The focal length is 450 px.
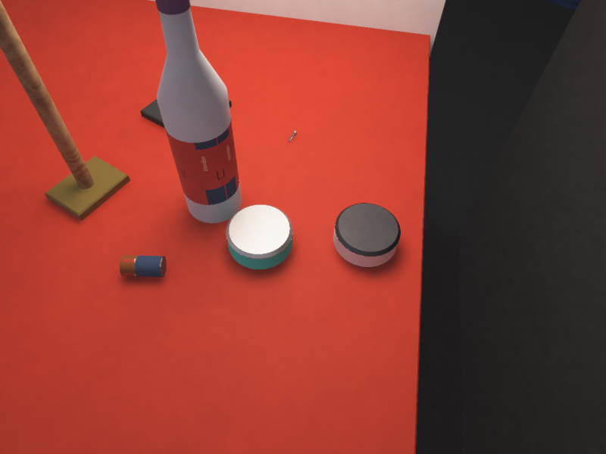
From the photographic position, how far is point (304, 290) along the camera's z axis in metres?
0.57

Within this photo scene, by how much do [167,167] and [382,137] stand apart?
0.34 metres

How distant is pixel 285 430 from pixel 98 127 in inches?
21.66

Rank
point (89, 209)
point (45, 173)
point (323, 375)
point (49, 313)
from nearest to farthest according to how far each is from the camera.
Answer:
point (323, 375) → point (49, 313) → point (89, 209) → point (45, 173)

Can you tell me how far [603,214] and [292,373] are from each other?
0.49 meters

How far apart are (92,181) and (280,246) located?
290 mm

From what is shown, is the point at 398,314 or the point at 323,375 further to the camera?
the point at 398,314

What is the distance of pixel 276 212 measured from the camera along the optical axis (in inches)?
23.34

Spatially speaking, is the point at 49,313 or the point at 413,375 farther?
the point at 49,313

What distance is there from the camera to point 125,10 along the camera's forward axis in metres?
0.94

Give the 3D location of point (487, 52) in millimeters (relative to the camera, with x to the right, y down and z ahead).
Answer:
(819, -775, 2014)

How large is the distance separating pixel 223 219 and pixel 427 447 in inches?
31.32

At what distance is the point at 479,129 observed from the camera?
1.71 meters

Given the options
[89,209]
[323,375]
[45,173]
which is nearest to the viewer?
[323,375]

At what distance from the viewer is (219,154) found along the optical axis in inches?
20.84

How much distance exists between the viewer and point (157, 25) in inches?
35.71

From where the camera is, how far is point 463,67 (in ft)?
6.38

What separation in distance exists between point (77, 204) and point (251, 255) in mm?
260

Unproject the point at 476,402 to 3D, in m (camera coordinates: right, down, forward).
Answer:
(0.391, 0.396, 1.025)

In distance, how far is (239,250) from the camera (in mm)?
558

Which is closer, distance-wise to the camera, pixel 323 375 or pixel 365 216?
pixel 323 375

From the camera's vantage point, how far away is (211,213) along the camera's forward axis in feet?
1.99

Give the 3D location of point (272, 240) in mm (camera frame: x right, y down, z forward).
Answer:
(-38, 17, 566)
